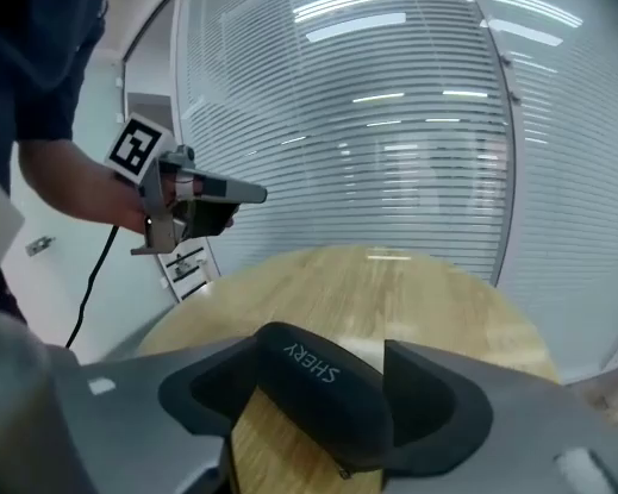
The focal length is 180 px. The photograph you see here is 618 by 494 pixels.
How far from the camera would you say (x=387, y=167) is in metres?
0.379

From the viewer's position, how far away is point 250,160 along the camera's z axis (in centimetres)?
53.2

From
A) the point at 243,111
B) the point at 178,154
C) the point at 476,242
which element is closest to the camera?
the point at 178,154

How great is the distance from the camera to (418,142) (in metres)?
0.328

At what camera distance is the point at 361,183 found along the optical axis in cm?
41.9

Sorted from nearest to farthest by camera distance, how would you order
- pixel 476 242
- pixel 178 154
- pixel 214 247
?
pixel 178 154, pixel 476 242, pixel 214 247

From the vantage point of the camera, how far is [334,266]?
1.215 feet

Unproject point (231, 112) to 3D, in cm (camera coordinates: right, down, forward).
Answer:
(-25.7, -44.3, 49.6)

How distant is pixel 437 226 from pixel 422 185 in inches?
4.13

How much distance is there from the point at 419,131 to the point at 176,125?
0.912 meters

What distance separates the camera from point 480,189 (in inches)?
11.63

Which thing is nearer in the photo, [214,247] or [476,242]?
[476,242]

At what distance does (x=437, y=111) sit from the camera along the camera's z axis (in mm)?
284

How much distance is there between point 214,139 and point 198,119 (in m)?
0.142

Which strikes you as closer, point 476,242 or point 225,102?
point 476,242

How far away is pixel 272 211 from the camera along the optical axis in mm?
562

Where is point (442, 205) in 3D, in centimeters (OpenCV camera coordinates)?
(30.3, -9.8, 34.9)

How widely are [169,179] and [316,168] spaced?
360mm

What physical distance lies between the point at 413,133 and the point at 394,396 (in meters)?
0.457

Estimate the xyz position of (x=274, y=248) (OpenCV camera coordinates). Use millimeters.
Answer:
(-118, 4, 611)

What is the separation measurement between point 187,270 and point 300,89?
2.399m

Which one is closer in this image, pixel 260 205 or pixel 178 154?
pixel 178 154

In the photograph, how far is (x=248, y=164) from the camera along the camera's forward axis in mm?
541
